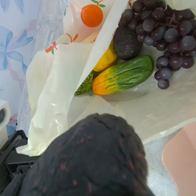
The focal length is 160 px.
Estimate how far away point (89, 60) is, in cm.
17.9
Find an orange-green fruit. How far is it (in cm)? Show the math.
Pixel: (123, 75)
Edge pixels: (92, 87), (153, 65)
Size in pixels = √((153 - 92)² + (87 - 65)²) = 65 px
Real size ≈ 12.0 cm
Depth = focal length · real size / size in pixels = 160 · 12.0 / 65 = 29.5 cm
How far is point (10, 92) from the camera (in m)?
0.64
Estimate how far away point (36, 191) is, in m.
0.06
